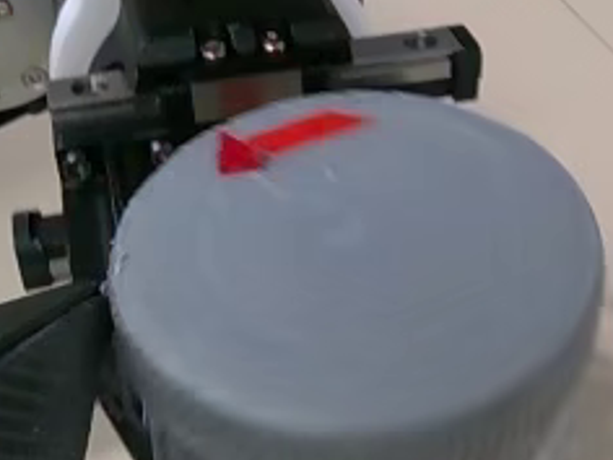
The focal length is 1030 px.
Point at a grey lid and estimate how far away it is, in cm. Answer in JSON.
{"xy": [364, 302], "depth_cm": 9.3}
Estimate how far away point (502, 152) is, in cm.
11.2
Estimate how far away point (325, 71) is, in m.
0.176
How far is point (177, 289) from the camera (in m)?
0.096
